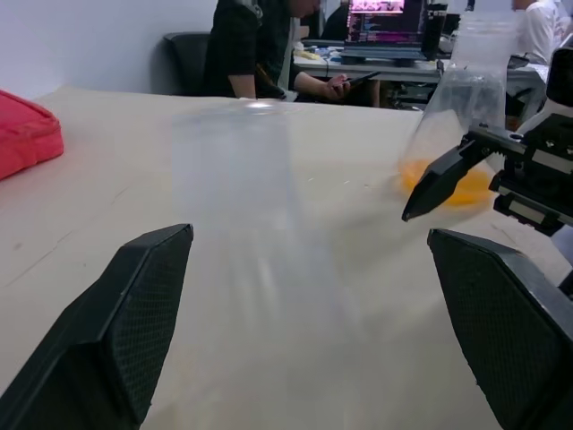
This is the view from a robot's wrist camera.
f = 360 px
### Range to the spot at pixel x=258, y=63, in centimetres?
111.7 centimetres

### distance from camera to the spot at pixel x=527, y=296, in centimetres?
6.3 centimetres

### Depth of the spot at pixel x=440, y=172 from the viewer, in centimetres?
21.1 centimetres

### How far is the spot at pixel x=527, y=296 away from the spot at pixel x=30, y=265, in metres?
0.306 metres

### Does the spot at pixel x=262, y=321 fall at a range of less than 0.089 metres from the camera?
Nope

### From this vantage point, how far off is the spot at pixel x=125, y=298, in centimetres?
6.2 centimetres

